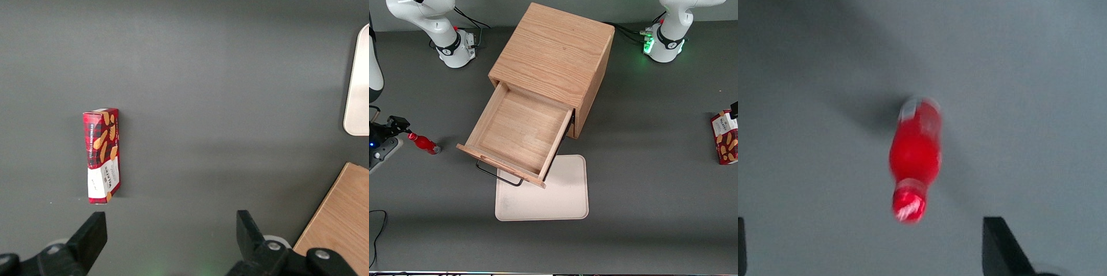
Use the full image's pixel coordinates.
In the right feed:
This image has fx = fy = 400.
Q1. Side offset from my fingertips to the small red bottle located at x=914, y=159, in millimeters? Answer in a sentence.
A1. To be in line with the small red bottle located at x=914, y=159, the fingertips should slide 35 millimeters right.

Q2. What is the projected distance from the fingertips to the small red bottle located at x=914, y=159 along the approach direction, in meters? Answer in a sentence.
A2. Only counting the approach direction, the small red bottle located at x=914, y=159 is forward of the fingertip plane by 0.215 meters.

